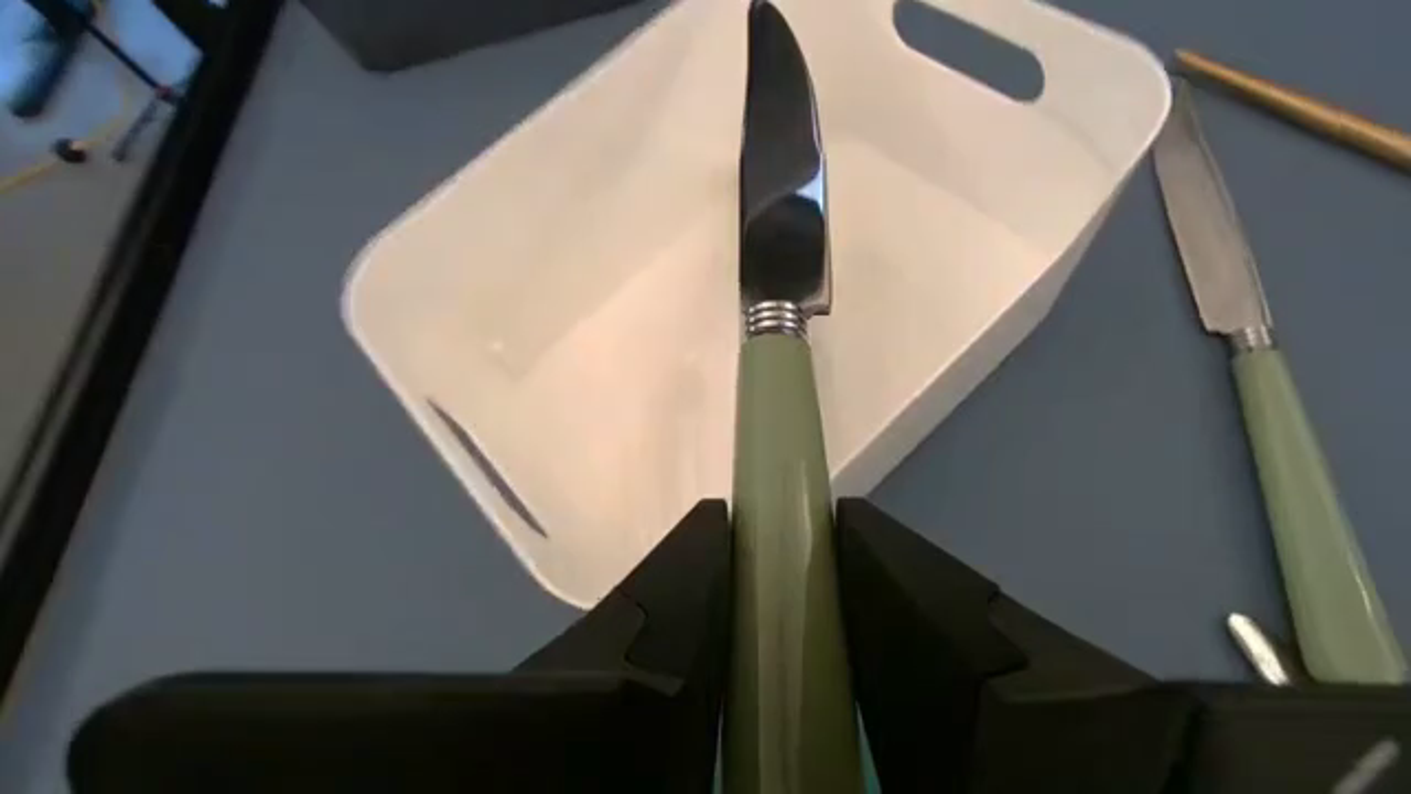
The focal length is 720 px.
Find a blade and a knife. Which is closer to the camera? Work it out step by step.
Blade: at (1222, 274), depth ~ 23.0 cm
Knife: at (1350, 647), depth ~ 17.6 cm
Compare the depths: 17.6 < 23.0
Closer: knife
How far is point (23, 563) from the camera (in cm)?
27.2
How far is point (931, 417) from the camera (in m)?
0.209
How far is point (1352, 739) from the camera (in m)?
0.035
